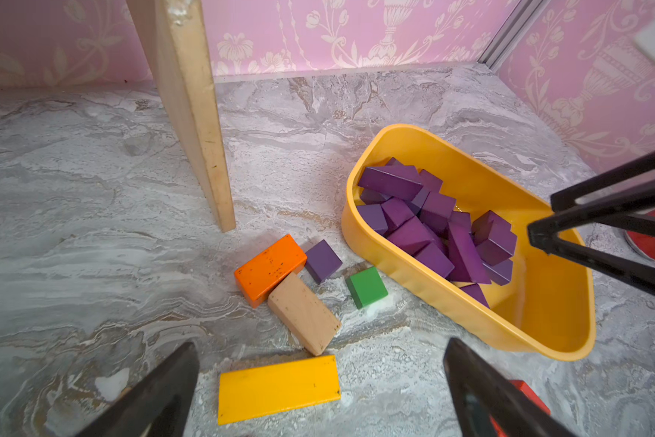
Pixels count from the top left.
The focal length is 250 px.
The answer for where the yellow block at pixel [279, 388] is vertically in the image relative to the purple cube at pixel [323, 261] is down.
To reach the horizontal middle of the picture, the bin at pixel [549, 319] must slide left.
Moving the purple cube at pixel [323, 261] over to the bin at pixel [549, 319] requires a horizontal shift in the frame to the right.
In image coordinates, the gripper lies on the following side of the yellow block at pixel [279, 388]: right.
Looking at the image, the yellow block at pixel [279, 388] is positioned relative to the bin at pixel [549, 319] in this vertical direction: down.
